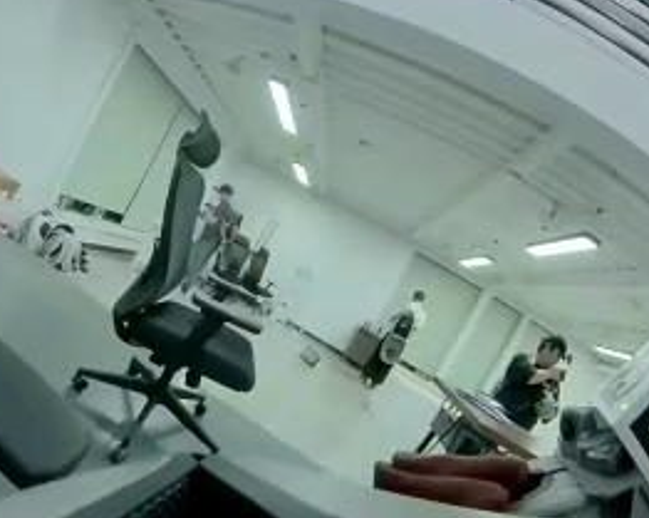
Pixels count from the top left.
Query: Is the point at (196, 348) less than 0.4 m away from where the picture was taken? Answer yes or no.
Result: no
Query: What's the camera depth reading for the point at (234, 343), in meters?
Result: 1.38
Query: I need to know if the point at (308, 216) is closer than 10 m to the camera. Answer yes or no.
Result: yes
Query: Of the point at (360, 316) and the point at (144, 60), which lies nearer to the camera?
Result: point at (144, 60)
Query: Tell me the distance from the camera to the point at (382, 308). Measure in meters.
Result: 5.47
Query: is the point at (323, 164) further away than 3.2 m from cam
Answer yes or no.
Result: yes
